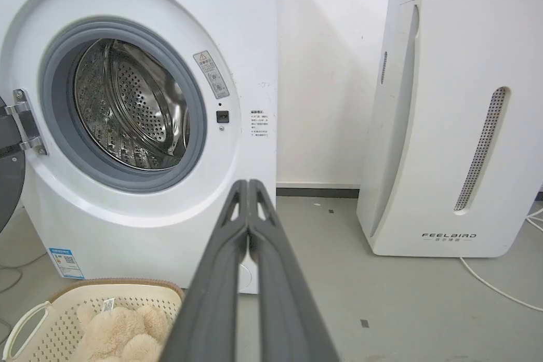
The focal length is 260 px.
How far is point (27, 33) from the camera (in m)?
0.440
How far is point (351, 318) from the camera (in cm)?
59.9
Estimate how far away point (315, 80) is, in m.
0.864
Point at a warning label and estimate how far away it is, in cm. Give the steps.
Pixel: (204, 59)
Edge pixels: (200, 52), (224, 96)
Size in pixels = √((224 − 200)² + (96 − 52)²) = 50 px
Physical size ≈ 8.0 cm
Distance from the camera = focal length × physical size ÷ size in pixels = 260 × 8.0 ÷ 50 = 41.6 cm
